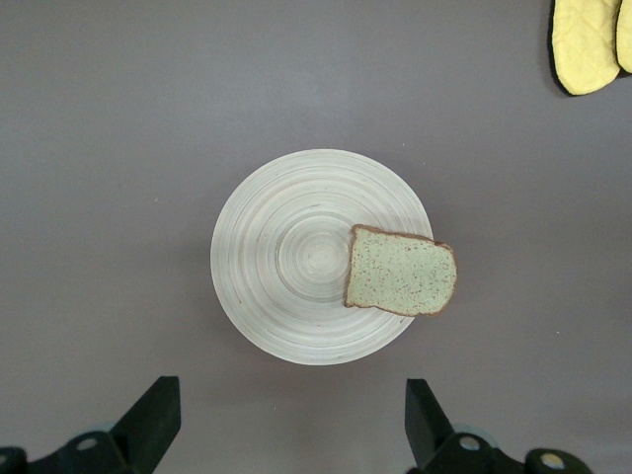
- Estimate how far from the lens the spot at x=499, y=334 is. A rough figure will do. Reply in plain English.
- It's 59 centimetres away.
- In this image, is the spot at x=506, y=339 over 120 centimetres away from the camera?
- No.
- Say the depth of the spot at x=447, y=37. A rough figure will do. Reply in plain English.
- 49 centimetres.
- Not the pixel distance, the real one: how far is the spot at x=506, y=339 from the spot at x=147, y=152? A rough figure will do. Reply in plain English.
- Best guess: 59 centimetres.
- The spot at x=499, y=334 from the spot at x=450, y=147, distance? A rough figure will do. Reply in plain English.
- approx 30 centimetres
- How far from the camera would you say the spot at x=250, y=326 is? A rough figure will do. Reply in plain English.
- Roughly 54 centimetres from the viewpoint.
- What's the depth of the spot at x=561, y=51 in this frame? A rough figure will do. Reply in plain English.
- The spot at x=561, y=51 sits about 49 centimetres away.
